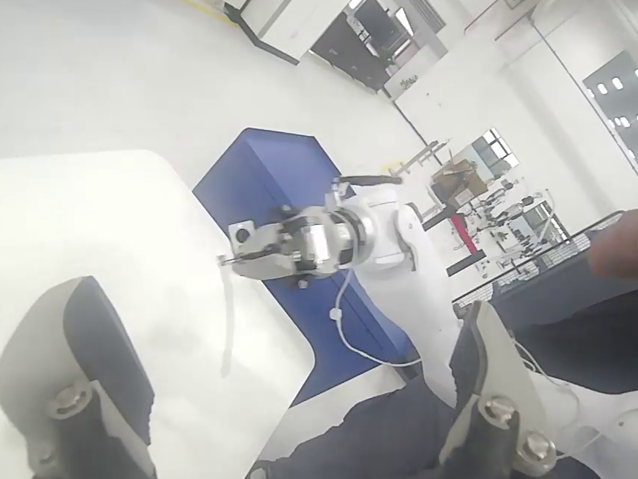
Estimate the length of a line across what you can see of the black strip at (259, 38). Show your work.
True size ≈ 93.6 cm
Edges: (225, 9), (286, 61)
Size in pixels = √((286 − 225)² + (61 − 9)²) = 80 px
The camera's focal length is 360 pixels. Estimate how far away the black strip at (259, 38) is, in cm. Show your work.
Depth = focal length × true size / size in pixels = 360 × 93.6 / 80 = 421.2 cm
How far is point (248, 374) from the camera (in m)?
0.636
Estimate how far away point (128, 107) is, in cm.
194.8
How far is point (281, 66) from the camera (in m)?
4.442
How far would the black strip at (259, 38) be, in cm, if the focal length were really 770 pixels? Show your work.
Depth = focal length × true size / size in pixels = 770 × 93.6 / 80 = 900.9 cm
